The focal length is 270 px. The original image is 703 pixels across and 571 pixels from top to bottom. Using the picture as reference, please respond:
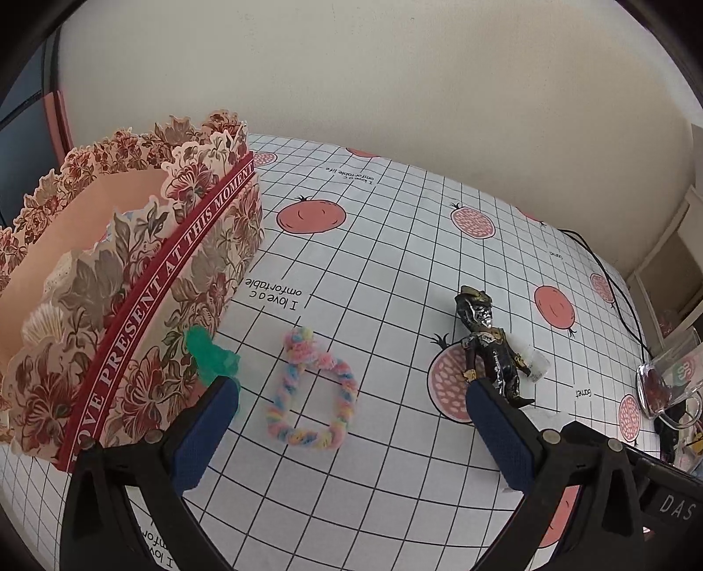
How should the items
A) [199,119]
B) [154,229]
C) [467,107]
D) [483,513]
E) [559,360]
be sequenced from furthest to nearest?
[199,119], [467,107], [559,360], [483,513], [154,229]

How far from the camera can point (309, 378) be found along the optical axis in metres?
0.172

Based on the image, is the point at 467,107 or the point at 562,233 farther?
the point at 562,233

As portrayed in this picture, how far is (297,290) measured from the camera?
0.212m

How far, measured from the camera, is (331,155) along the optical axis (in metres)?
0.370

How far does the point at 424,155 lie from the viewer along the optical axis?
0.416 meters

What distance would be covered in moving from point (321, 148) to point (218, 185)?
298 mm

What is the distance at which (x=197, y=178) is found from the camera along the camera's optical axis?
0.120 m

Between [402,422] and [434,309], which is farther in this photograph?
[434,309]

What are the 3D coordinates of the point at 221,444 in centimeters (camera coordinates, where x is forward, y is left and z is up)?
(13.6, 7.9, -8.8)

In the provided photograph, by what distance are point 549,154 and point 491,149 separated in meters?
0.111

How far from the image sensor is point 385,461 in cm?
14.4

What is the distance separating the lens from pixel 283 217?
26.6 cm

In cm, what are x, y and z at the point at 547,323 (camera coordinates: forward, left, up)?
(22.6, -20.5, -2.2)

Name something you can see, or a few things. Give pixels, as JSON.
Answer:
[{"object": "pastel braided fluffy ring", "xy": [314, 387]}, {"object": "red band", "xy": [151, 285]}]

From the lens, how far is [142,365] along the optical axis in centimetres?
9.6

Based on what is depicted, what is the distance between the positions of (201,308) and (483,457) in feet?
0.695

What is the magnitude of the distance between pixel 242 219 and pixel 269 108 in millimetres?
412
